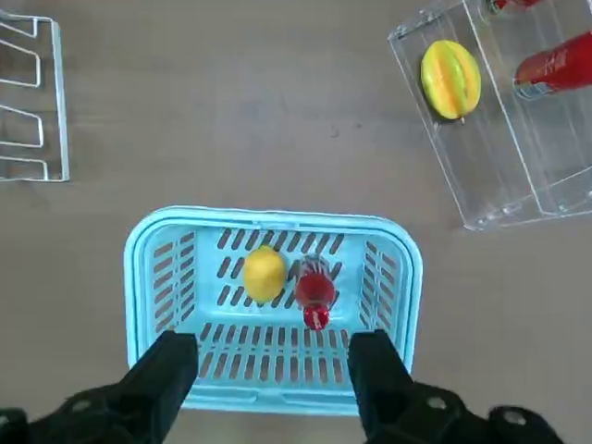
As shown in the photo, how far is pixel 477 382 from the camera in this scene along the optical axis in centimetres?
60.5

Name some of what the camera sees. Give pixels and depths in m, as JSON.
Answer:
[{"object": "blue basket", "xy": [148, 277], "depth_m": 0.399}, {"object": "red drink bottle", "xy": [314, 289], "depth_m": 0.428}]

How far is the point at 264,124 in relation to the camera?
20.82 inches

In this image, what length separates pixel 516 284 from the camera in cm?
57.3

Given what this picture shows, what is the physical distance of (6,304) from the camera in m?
0.577

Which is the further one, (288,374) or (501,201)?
(501,201)

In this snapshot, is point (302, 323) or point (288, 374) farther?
point (302, 323)

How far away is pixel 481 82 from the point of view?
0.516 meters

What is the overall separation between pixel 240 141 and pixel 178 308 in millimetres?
255

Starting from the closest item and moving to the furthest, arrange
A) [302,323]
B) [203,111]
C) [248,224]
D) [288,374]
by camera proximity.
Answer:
[248,224] → [288,374] → [203,111] → [302,323]

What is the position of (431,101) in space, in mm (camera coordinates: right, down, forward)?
(181, -170, 486)

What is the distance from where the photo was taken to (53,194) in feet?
1.794

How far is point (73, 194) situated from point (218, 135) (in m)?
0.244

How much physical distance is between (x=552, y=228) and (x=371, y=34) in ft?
1.336

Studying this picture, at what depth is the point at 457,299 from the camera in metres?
0.578

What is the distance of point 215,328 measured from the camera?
0.544 metres

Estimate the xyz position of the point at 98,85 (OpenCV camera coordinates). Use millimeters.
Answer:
(-293, -205, 519)

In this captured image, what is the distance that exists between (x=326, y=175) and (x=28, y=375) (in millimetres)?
600
